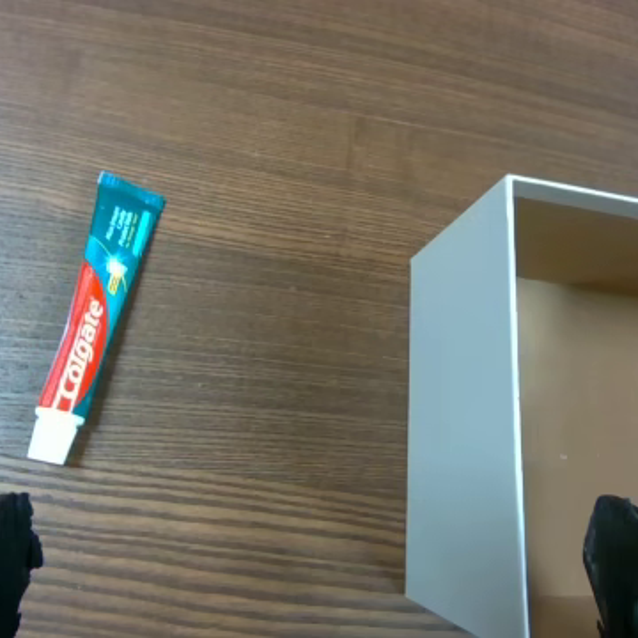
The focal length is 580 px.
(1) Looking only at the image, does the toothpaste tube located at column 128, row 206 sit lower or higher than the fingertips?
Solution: Higher
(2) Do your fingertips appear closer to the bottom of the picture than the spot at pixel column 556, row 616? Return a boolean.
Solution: False
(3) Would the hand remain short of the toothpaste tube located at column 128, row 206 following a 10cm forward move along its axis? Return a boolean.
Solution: True
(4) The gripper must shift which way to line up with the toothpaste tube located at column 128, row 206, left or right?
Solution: left
